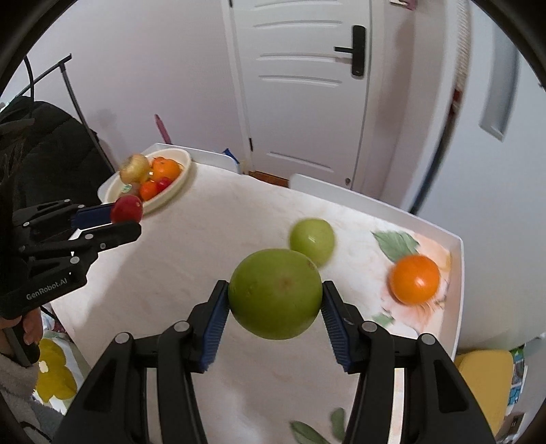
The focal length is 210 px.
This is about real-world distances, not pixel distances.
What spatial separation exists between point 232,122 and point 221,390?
1.406m

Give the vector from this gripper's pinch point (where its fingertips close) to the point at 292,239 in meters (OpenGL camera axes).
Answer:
(0.019, 0.029, -0.094)

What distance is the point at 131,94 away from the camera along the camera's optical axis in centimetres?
58.3

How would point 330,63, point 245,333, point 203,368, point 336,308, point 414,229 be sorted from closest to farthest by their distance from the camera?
point 203,368 → point 336,308 → point 245,333 → point 414,229 → point 330,63

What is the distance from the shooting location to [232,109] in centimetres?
116.6

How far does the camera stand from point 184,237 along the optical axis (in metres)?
0.277

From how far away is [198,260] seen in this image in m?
0.253

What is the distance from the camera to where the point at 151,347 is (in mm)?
61

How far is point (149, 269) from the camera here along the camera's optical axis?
24.6 centimetres

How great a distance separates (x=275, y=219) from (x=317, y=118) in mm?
986

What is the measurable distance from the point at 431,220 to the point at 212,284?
35.7 centimetres

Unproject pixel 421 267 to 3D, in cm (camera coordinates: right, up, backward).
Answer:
(15.1, -3.5, -17.3)

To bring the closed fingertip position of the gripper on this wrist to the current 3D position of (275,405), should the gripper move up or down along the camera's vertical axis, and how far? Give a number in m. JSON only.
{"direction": "down", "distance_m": 0.123}

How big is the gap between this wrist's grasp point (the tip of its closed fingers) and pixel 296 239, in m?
0.097

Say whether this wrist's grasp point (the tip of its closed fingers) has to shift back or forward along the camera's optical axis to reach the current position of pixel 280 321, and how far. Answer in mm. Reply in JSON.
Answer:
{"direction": "back", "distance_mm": 36}

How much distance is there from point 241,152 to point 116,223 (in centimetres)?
144.3

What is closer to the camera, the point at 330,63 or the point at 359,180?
the point at 330,63

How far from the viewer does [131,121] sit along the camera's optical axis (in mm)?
653

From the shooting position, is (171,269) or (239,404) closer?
(239,404)

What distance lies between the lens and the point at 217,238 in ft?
0.899

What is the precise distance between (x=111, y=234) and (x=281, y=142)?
130.5cm

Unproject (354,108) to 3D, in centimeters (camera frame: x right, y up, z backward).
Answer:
(40.7, 62.9, -86.0)

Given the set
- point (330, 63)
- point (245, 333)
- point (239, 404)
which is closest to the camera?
point (239, 404)

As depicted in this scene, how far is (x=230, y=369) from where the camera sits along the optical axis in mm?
170

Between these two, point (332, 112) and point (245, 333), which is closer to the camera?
point (245, 333)

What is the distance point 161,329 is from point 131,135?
886 mm

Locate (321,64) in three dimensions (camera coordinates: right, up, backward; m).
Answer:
(0.235, 0.828, -0.759)
